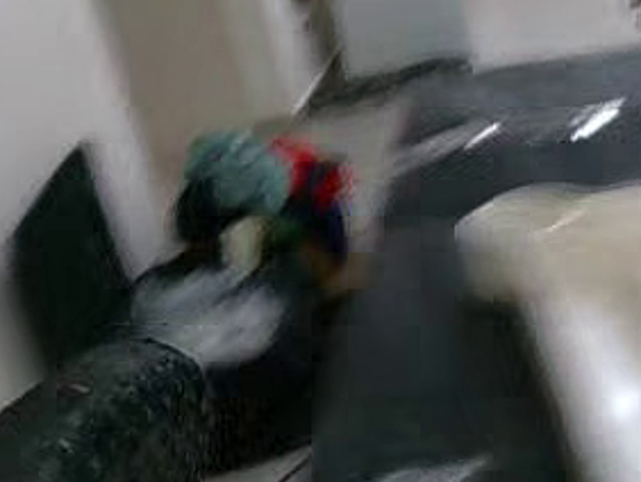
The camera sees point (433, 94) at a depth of 75.9 centimeters.
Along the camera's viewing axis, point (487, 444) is 33.7 centimeters out.
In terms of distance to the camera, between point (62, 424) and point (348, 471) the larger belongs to point (348, 471).
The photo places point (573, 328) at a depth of 35.8 centimeters.
